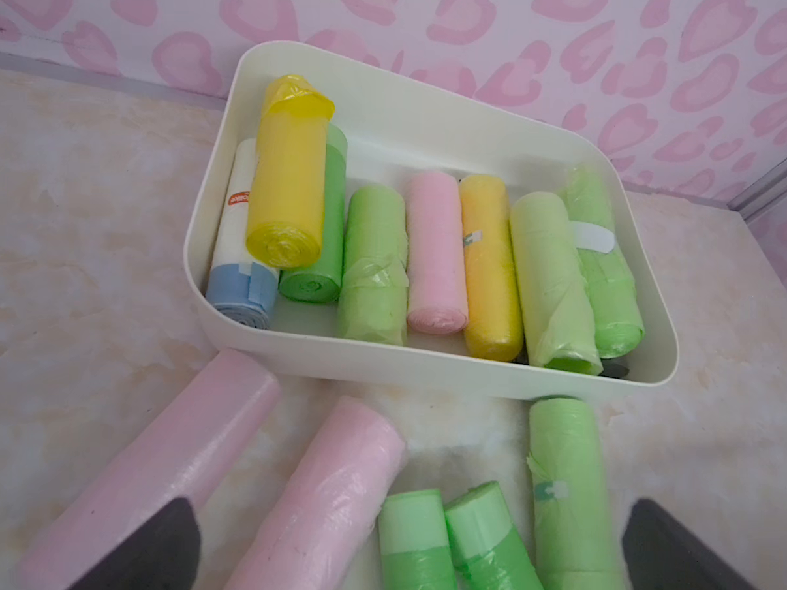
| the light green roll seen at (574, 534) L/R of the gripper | right |
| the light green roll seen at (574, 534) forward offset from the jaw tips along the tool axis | 0.113 m |
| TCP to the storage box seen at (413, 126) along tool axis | 0.379 m |
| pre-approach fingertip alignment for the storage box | right by 0.003 m; up by 0.015 m |
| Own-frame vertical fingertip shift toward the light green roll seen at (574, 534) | down |
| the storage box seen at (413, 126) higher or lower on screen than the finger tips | higher |
